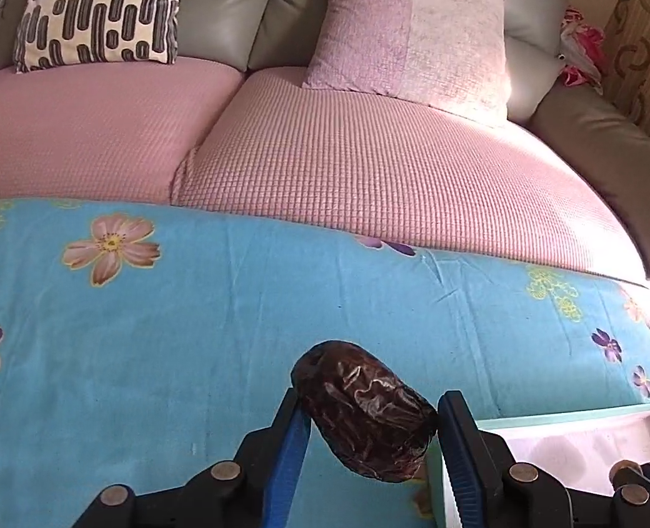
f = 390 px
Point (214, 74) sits 68 centimeters from the camera.
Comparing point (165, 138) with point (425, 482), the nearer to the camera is point (425, 482).
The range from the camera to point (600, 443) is 23 centimeters.
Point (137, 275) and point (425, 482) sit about 25 centimeters from each other.
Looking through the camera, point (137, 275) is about 27 centimeters away.
